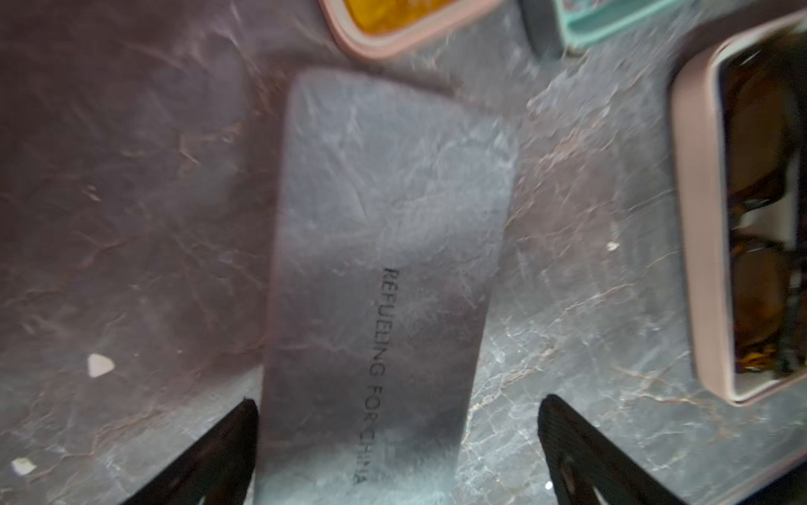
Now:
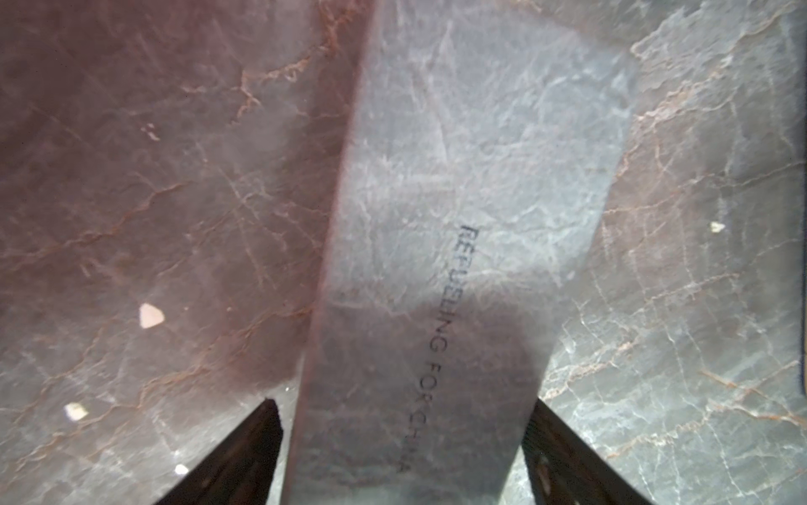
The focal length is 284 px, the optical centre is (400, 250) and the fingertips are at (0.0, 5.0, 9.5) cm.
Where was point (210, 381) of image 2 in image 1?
[164, 421]
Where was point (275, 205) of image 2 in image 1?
[219, 253]
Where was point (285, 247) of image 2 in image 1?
[231, 290]
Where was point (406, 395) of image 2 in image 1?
[354, 416]
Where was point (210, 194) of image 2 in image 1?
[155, 247]
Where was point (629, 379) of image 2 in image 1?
[553, 380]
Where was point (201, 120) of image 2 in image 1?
[142, 181]
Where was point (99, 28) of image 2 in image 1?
[34, 102]
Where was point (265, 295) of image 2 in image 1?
[215, 335]
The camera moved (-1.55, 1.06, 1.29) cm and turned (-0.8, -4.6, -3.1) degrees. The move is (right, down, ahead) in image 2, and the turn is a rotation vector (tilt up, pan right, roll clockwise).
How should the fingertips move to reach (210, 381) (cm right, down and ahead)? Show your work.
In image 1: (164, 421)
Lens distortion: small
With the camera's turn undone = (164, 421) rotated by (0.8, 4.6, 3.1) degrees = (194, 394)
Disparity in x = 194 - 210 = -16 px
Pixels from centre = 194 - 400 = -206 px
Depth = (focal length * move right - pixels from centre * move ahead) / disparity = (284 * (-1.55) - (-206) * 1.29) / (-16) = (-440.2 - (-265.74)) / (-16) = -174.46 / (-16) = 10.9 cm
Right of the camera ~ -7.3 cm
Down from the camera ~ 4.7 cm
Offset = (right, down, depth) - fingertips = (-7.3, 4.7, 10.9) - (0.0, 5.0, 9.5) = (-7.3, -0.3, 1.4) cm
If I closed now, would that point be between the fingertips? no
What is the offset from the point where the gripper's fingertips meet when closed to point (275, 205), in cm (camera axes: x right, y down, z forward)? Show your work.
In image 1: (219, 253)
Lens distortion: small, but non-square pixels can throw off triangulation
Depth by eye ~ 9.8 cm
Right of the camera ~ -4.3 cm
Down from the camera ~ -1.4 cm
Offset = (right, down, depth) - fingertips = (-4.3, -1.4, 9.8) - (0.0, 5.0, 9.5) = (-4.3, -6.4, 0.3) cm
If I closed now, would that point be between the fingertips? no
